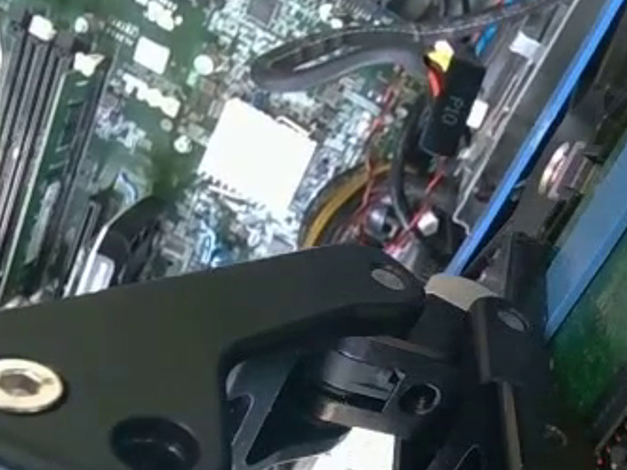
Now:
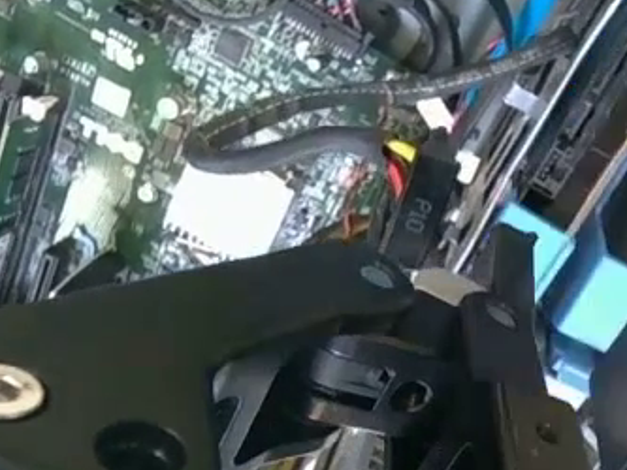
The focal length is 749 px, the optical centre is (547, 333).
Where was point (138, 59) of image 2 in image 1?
[177, 20]
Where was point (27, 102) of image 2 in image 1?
[79, 58]
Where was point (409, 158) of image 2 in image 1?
[444, 66]
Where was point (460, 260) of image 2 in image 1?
[475, 182]
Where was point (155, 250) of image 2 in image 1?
[188, 199]
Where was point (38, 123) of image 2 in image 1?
[88, 77]
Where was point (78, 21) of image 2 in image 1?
out of view
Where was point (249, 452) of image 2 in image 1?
on the gripper
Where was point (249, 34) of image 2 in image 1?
out of view
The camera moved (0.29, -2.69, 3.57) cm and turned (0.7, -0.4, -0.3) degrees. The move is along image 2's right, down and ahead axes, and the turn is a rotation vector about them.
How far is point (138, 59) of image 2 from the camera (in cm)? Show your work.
Match in image 1: (177, 20)
Lens distortion: small
Corrected for the turn = (177, 20) rotated by (-0.7, 0.4, 0.3) degrees = (187, 30)
Shift in x = 187 - 138 = 49 px
Pixels from centre = 187 - 547 = -360 px
Depth = (focal length · move right - pixels from centre · move ahead) / shift = (749 · 0.29 - (-360) · 3.57) / 49 = (217.21 - (-1285.2)) / 49 = 1502.41 / 49 = 30.7 cm
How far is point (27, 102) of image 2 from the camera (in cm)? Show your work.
Match in image 1: (79, 58)
Lens distortion: too large to triangulate
Depth by eye ≈ 29.4 cm
